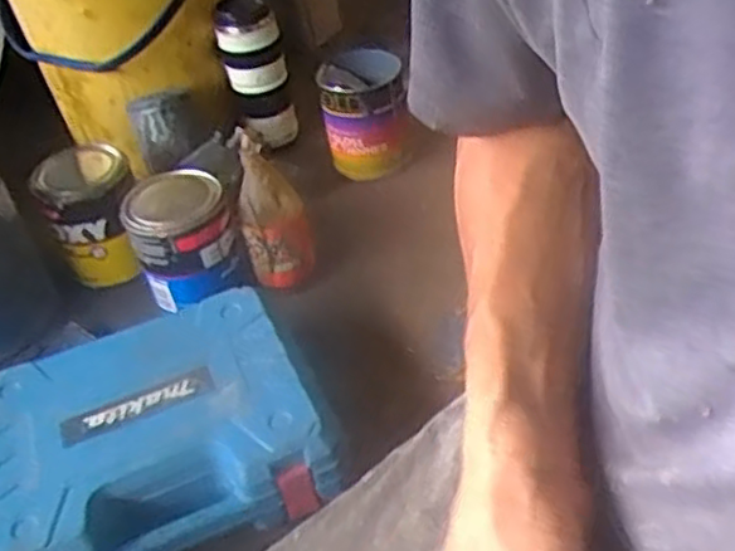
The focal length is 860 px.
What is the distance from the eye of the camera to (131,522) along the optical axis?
665 mm

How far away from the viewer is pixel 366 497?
18.33 inches

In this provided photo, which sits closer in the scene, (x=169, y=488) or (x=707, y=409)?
(x=707, y=409)

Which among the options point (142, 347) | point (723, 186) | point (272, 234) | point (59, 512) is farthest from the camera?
point (272, 234)

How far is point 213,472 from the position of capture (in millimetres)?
690

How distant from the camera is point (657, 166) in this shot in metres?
0.257

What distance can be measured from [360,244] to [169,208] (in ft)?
0.703

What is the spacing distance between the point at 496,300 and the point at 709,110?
156 millimetres

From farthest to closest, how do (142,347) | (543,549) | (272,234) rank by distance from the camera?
(272,234) > (142,347) > (543,549)

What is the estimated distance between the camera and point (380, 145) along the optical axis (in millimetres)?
1040

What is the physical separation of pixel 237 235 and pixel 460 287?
0.236 meters

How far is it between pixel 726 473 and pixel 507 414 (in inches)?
3.53

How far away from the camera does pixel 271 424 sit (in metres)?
0.692

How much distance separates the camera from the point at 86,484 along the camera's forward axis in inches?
26.55

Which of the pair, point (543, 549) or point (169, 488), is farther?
point (169, 488)

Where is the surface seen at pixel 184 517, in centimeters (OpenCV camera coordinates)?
(-13.9, 18.5, 67.3)

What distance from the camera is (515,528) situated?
305 millimetres

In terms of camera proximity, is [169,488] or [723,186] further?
[169,488]

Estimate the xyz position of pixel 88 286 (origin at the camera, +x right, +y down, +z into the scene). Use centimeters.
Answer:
(-30.3, 1.2, 97.3)

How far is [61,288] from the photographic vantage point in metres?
0.975

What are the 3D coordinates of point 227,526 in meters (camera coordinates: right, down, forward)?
(-0.108, 0.195, 0.680)

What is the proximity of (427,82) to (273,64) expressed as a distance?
707 mm

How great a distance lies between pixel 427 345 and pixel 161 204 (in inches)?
11.64
